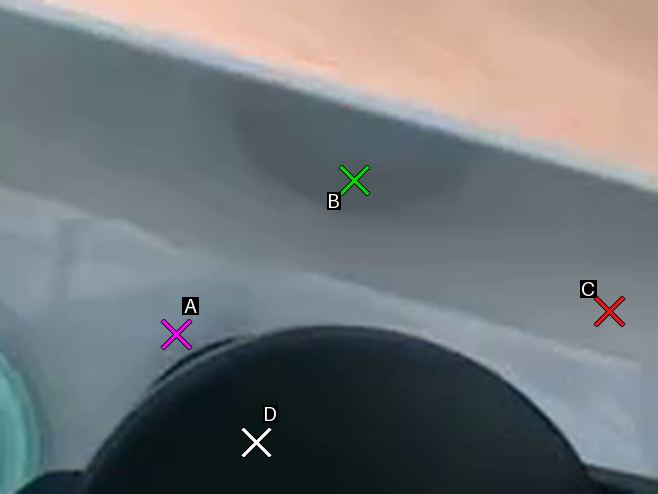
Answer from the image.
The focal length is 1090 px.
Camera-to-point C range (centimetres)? 18.6cm
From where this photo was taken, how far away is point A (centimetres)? 18.4cm
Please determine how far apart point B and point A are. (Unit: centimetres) 5.4cm
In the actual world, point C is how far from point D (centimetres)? 11.3cm
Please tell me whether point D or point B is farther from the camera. Point B
